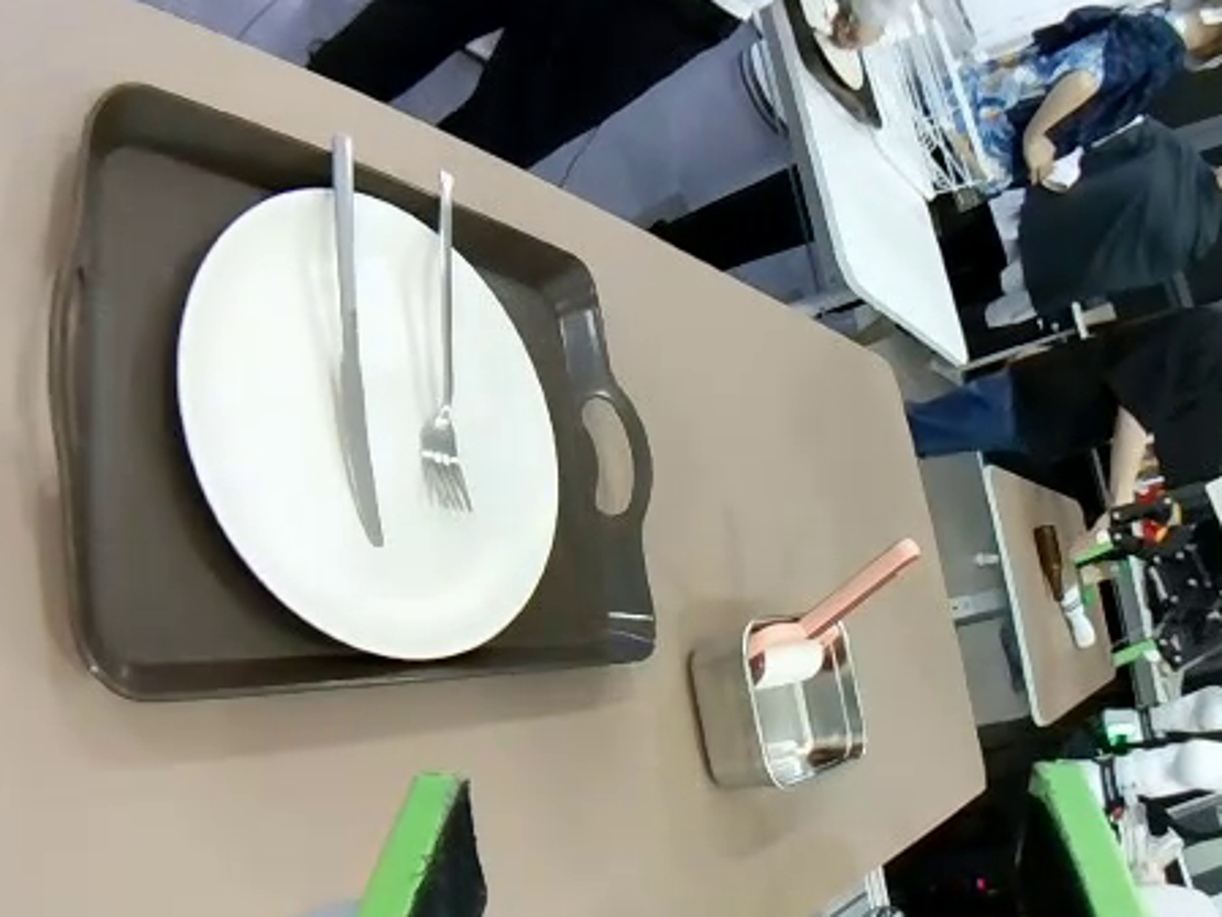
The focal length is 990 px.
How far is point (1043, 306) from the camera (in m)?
3.078
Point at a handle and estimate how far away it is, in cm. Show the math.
Location: (907, 551)
Edges: (804, 632), (916, 542)
Apparent size = sqrt((916 - 804)**2 + (632 - 542)**2) = 144 px
Actual size ~ 10.9 cm
Depth = focal length * actual size / apparent size = 990 * 10.9 / 144 = 74.9 cm
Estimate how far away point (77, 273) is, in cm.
35.4
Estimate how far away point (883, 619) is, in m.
1.071
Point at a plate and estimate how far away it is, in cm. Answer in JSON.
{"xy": [453, 578], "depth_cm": 50.8}
